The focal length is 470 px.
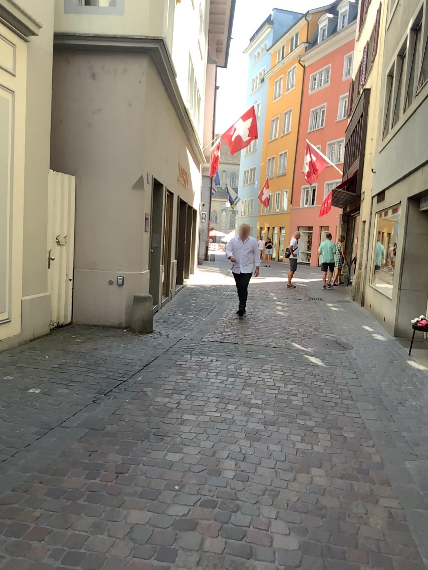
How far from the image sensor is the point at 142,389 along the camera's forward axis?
14.1 feet

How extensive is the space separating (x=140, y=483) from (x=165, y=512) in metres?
0.32

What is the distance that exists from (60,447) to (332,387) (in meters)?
2.73

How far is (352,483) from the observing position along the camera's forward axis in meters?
2.84

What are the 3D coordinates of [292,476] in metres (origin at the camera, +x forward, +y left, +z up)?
(2.86, -0.47, -1.17)

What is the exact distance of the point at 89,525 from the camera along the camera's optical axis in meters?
2.26

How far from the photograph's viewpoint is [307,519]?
243cm

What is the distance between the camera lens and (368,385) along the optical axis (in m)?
4.89

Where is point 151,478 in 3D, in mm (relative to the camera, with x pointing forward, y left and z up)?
(2719, 363, -1121)

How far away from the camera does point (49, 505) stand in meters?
2.41

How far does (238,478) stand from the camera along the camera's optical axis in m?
2.78

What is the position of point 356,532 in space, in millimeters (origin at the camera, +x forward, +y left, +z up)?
(2350, -702, -1234)

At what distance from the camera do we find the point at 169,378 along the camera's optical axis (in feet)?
15.3

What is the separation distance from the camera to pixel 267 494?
8.63 ft
